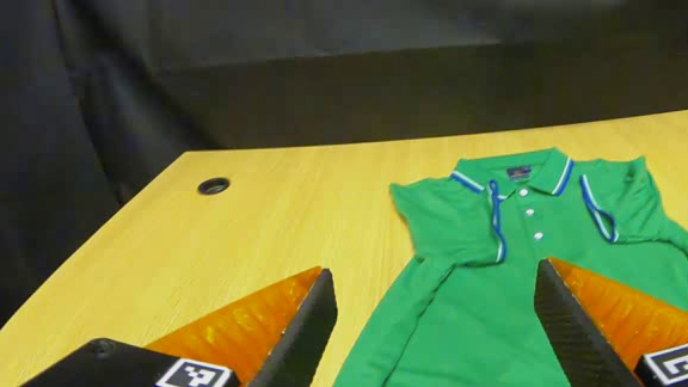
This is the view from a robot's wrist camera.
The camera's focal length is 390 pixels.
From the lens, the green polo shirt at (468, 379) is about 28.0 centimeters away.
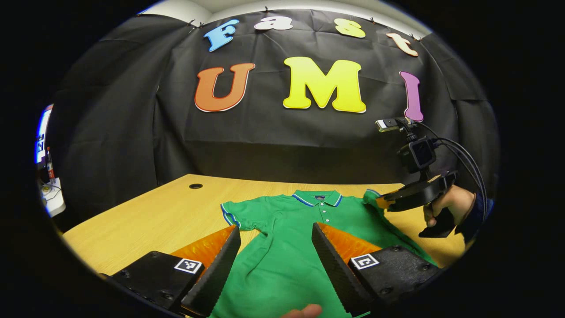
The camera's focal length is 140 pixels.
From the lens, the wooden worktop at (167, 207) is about 29.9 centimeters away.
